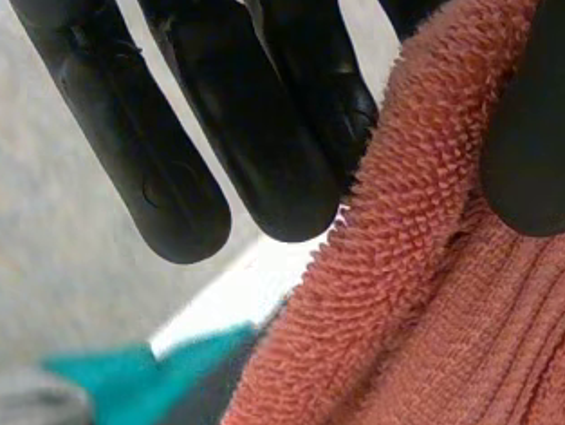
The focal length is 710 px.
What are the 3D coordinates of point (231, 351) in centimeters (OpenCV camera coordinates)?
(-3.3, 9.4, 48.0)

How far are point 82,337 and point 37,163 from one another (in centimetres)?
17.0

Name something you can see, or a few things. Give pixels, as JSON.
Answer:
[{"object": "ribbed cloth", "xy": [555, 406]}]

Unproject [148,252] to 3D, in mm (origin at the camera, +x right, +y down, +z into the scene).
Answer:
(-128, 40, 715)

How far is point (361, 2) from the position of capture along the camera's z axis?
744 millimetres

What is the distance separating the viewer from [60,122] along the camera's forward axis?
2.205 ft

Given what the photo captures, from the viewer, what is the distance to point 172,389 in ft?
1.629

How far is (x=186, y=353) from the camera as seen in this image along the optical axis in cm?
55.5

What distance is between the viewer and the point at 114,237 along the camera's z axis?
27.63 inches

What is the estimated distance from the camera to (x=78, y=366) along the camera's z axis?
0.539 m

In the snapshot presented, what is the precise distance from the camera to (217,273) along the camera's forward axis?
73.7 centimetres

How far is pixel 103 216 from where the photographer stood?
0.696 m
